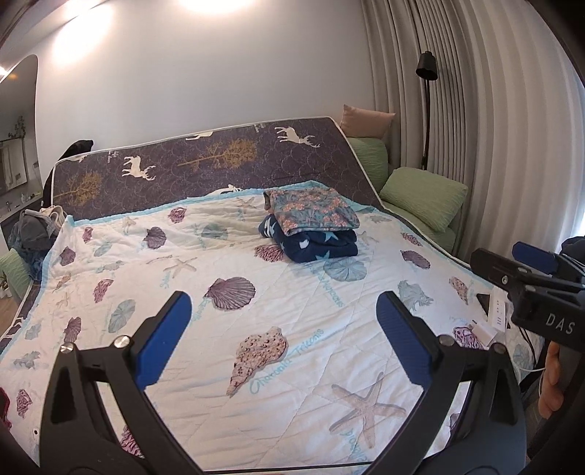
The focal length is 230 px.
closer one? the spot at pixel (243, 120) / the spot at pixel (411, 339) -> The spot at pixel (411, 339) is closer.
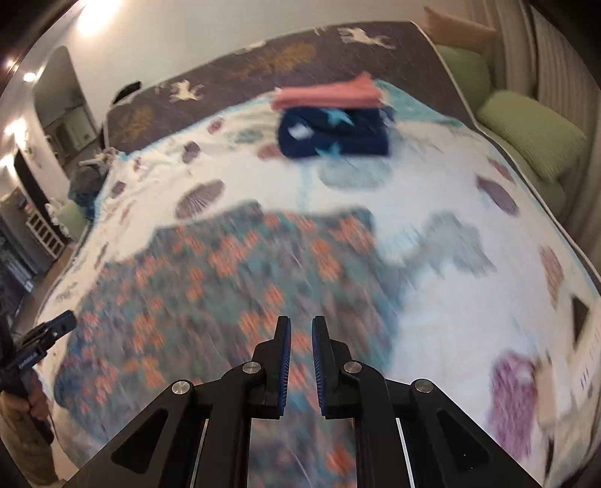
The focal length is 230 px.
closer one? the spot at pixel (214, 198) / the spot at pixel (206, 154) -> The spot at pixel (214, 198) is closer.
